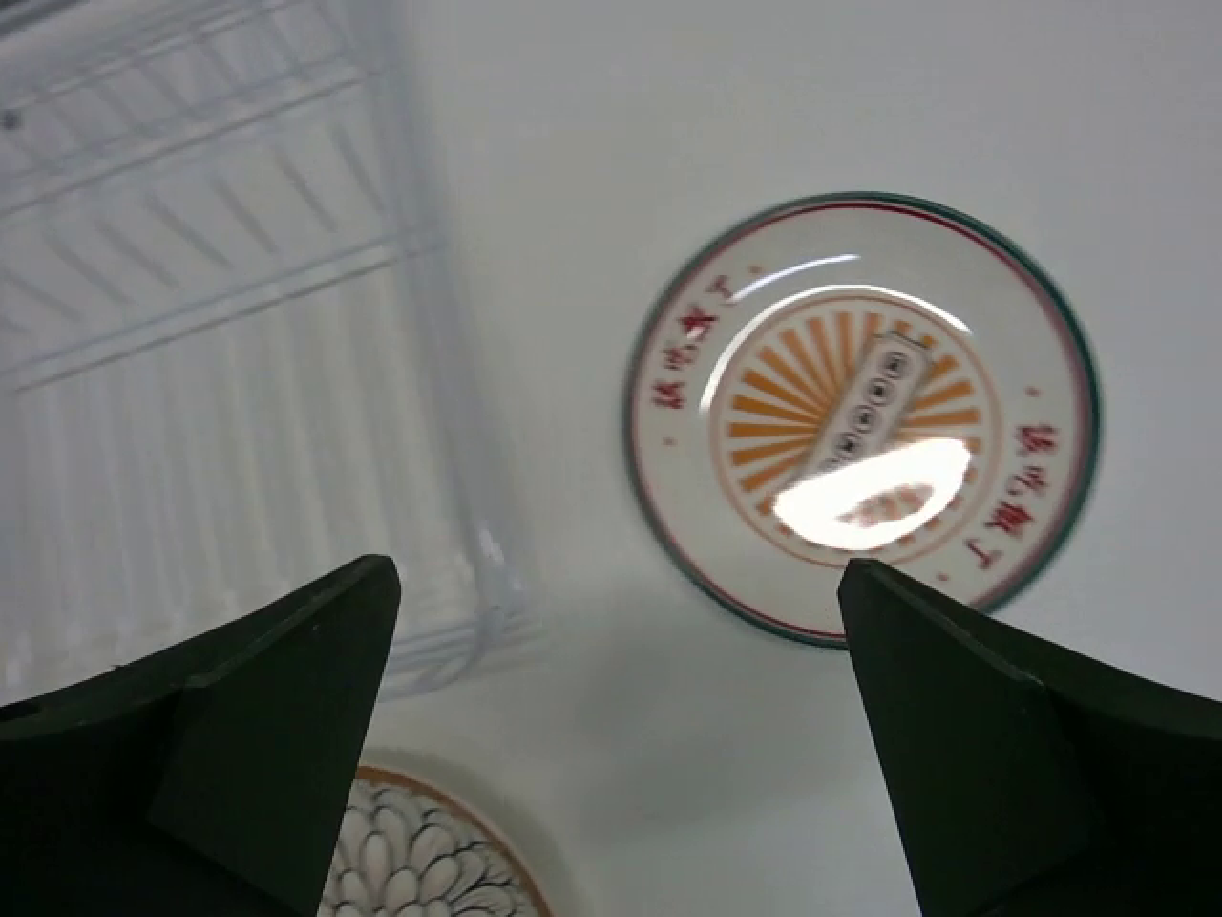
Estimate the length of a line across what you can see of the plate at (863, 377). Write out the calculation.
True span ≈ 20.9 cm
Edge pixels: (631, 468), (1089, 358)
Apparent span = √((1089 - 631)² + (468 - 358)²) = 471 px
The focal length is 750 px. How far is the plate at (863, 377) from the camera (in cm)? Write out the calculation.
Depth = focal length × true span / apparent span = 750 × 20.9 / 471 = 33.3 cm
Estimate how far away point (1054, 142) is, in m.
0.34
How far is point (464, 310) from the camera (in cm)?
38.3
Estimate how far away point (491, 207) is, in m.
0.39
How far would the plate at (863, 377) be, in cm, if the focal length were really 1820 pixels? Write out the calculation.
Depth = focal length × true span / apparent span = 1820 × 20.9 / 471 = 80.8 cm
